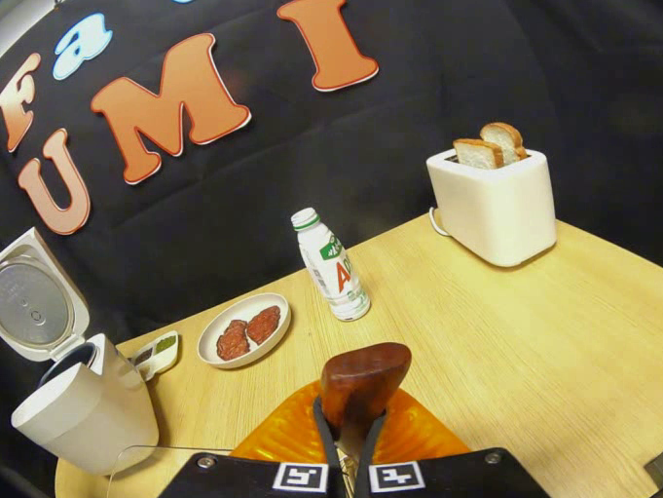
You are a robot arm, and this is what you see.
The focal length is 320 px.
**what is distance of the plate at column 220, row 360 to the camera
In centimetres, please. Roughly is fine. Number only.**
49

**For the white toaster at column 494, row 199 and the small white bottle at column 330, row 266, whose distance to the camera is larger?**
small white bottle

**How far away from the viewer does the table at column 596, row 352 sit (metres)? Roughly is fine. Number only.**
0.21

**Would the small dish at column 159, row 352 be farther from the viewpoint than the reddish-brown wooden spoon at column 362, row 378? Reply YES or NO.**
YES

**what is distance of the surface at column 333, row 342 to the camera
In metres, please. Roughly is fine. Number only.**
0.43

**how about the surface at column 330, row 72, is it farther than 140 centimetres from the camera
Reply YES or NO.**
NO

